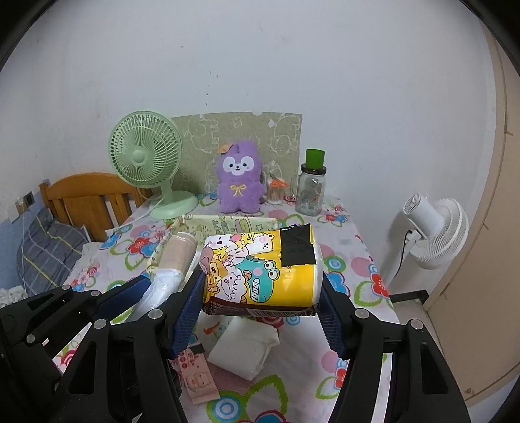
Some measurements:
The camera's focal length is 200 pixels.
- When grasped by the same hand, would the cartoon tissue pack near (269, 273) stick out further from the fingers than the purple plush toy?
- No.
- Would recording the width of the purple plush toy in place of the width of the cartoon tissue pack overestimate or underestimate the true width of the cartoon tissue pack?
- Overestimate.
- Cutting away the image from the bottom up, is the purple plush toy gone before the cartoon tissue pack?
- No.
